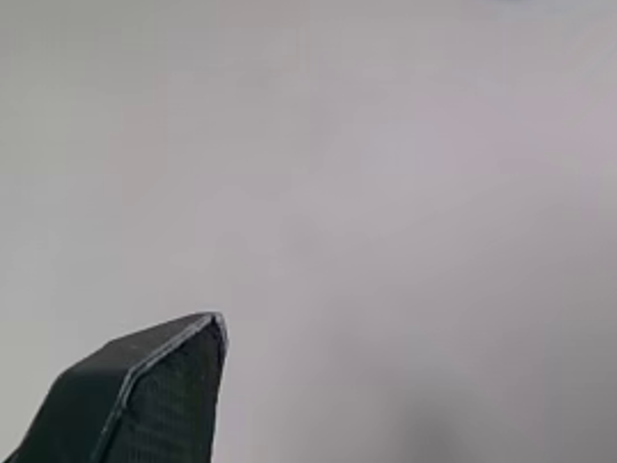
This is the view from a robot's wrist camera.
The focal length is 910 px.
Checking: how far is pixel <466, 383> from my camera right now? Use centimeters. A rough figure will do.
about 15 centimeters
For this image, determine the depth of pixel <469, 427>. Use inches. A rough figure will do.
about 6 inches
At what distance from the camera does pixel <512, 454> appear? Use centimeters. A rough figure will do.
about 14 centimeters
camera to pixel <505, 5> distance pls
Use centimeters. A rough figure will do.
about 24 centimeters
